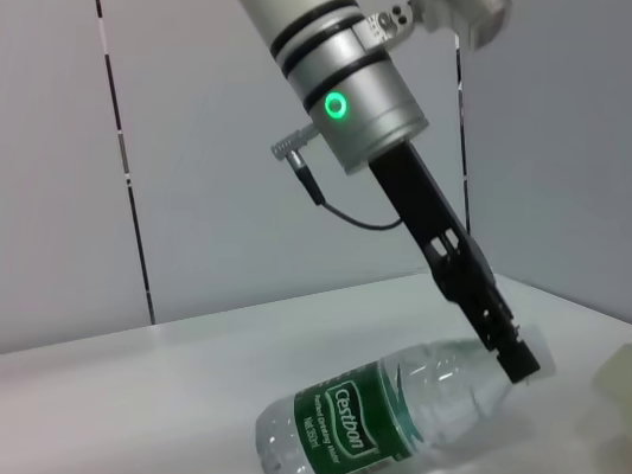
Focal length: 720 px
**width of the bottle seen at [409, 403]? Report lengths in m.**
0.056 m

